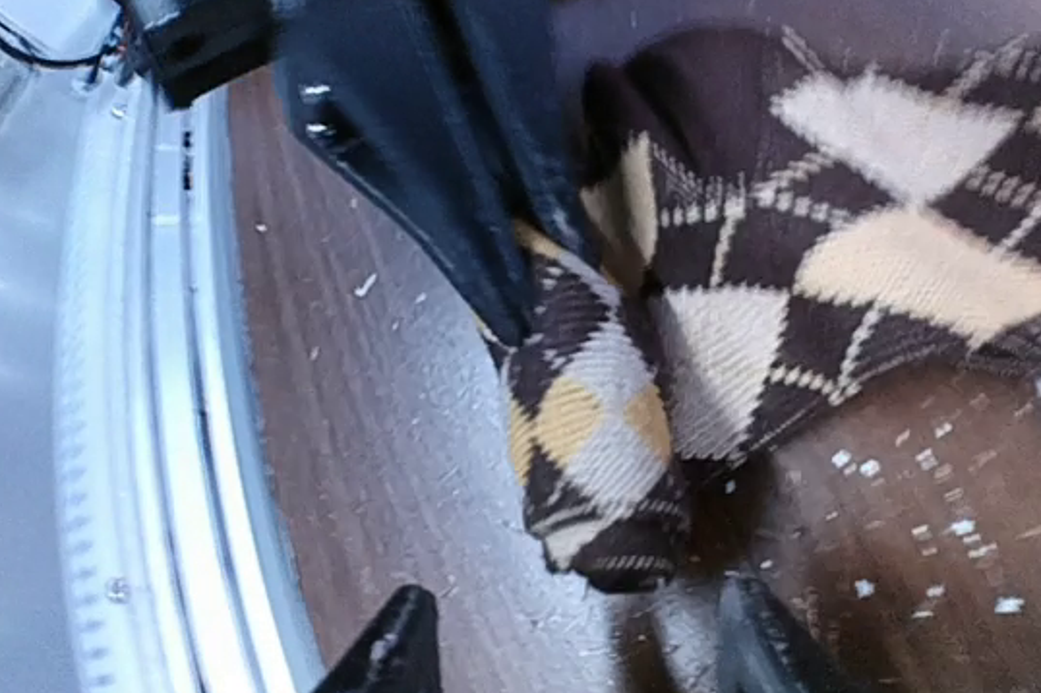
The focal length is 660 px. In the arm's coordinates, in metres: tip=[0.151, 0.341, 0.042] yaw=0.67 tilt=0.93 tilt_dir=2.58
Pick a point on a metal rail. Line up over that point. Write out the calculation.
Metal rail: at (155, 482)
Going straight down, the gripper lands at: (652, 602)
Gap right in the image ~ -0.184 m
Gap up in the image ~ 0.026 m
Image right, in the arm's axes = (cos(yaw), sin(yaw)) = (cos(0.67), sin(0.67)) = (0.784, 0.621)
Image up, in the arm's axes = (-sin(yaw), cos(yaw)) = (-0.621, 0.784)
Move = gap right * image right + gap up * image up = -0.184 * (0.784, 0.621) + 0.026 * (-0.621, 0.784) = (-0.160, -0.094) m
Goal = tip + move = (0.151, 0.341) + (-0.160, -0.094) = (-0.009, 0.247) m
Length of the move = sqrt((-0.160)**2 + (-0.094)**2) = 0.186 m
Lined up before moving (within 0.02 m)? 0.186 >= 0.02, so no
